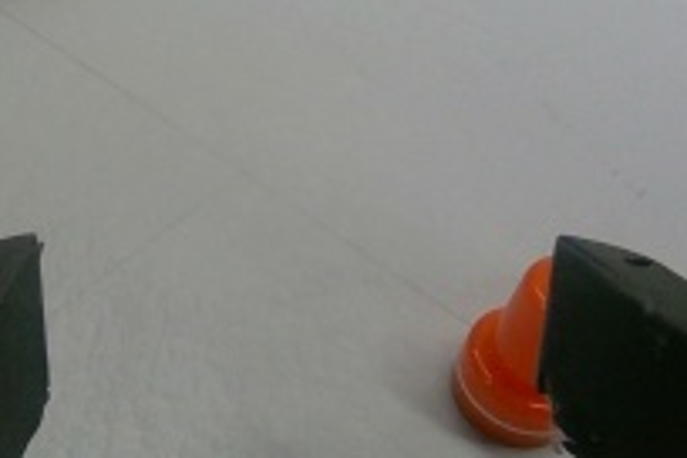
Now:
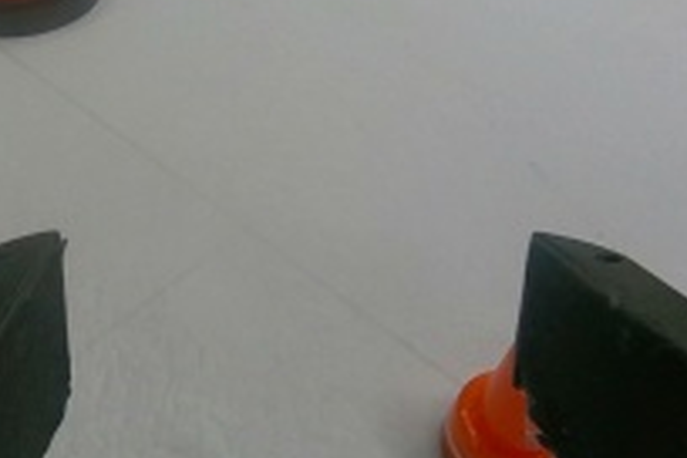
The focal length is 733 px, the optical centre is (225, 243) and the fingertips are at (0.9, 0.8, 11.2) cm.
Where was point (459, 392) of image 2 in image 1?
[469, 331]
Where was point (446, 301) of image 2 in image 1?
[454, 242]
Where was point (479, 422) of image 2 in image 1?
[491, 360]
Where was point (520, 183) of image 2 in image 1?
[530, 123]
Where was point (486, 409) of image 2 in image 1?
[498, 346]
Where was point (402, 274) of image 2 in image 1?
[407, 216]
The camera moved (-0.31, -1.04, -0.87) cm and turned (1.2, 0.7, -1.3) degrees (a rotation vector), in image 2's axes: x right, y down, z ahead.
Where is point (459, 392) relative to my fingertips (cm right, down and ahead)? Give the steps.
Match in image 1: (469, 331)
Lens distortion: small
Without the rotation = (469, 331) rotated by (-1.2, -0.7, 1.3) degrees = (458, 352)
Disparity in y = 352 - 392 = -40 px
Pixels from centre = 352 - 243 = 109 px
Depth = (focal length × move down - pixels from centre × move ahead) / disparity = (733 × (-1.04) - 109 × (-0.87)) / (-40) = (-762.32 - (-94.83)) / (-40) = -667.49 / (-40) = 16.7 cm
Right of the camera = (x - centre x) × depth / focal length = (459 - 225) × 16.7 / 733 = 5.3 cm
Down from the camera = (y - centre y) × depth / focal length = (392 - 243) × 16.7 / 733 = 3.4 cm
Offset = (right, down, depth) - fingertips = (5.3, 3.4, 16.7) - (0.9, 0.8, 11.2) = (4.4, 2.6, 5.5) cm
Between the fingers? no
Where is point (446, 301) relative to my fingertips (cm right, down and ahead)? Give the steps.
Match in image 1: (454, 242)
Lens distortion: small
Without the rotation = (454, 242) rotated by (-1.2, -0.7, 1.3) degrees = (444, 262)
Disparity in y = 262 - 301 = -39 px
Pixels from centre = 262 - 243 = 19 px
Depth = (focal length × move down - pixels from centre × move ahead) / disparity = (733 × (-1.04) - 19 × (-0.87)) / (-39) = (-762.32 - (-16.53)) / (-39) = -745.79 / (-39) = 19.1 cm
Right of the camera = (x - centre x) × depth / focal length = (446 - 225) × 19.1 / 733 = 5.8 cm
Down from the camera = (y - centre y) × depth / focal length = (301 - 243) × 19.1 / 733 = 1.5 cm
Offset = (right, down, depth) - fingertips = (5.8, 1.5, 19.1) - (0.9, 0.8, 11.2) = (4.9, 0.7, 7.9) cm
Between the fingers? no
